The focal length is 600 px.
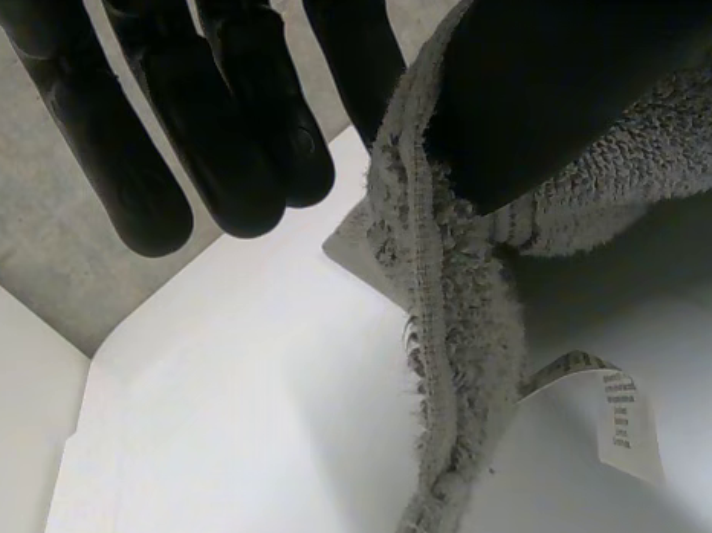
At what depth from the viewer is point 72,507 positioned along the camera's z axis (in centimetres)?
40.6

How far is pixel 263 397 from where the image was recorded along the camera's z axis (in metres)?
0.360

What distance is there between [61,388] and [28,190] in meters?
0.204

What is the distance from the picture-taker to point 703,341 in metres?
0.211

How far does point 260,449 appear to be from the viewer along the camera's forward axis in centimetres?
32.3

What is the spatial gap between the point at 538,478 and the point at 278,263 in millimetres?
320

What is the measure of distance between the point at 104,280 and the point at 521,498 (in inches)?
21.51

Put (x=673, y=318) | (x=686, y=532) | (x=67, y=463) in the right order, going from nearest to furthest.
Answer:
(x=686, y=532) → (x=673, y=318) → (x=67, y=463)

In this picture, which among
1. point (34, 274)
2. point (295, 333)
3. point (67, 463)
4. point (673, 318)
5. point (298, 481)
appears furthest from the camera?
point (34, 274)

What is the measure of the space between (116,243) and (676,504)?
0.577 meters

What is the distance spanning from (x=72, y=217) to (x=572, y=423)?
548 millimetres

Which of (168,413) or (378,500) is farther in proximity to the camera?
(168,413)

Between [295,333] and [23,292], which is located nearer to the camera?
[295,333]

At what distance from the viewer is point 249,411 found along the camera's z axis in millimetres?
359

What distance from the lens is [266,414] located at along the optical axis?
1.130 ft

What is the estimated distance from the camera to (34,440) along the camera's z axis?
473 mm

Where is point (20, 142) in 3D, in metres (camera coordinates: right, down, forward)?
(-0.333, -0.123, 0.566)

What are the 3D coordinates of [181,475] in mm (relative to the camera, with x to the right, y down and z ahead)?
(-104, 124, 353)

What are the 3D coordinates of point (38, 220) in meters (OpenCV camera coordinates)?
(-0.330, -0.048, 0.597)

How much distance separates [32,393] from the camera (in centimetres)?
51.8

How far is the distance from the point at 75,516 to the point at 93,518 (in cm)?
2.6

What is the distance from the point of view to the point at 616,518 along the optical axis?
18.8 cm

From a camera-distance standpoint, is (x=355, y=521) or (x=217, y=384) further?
(x=217, y=384)
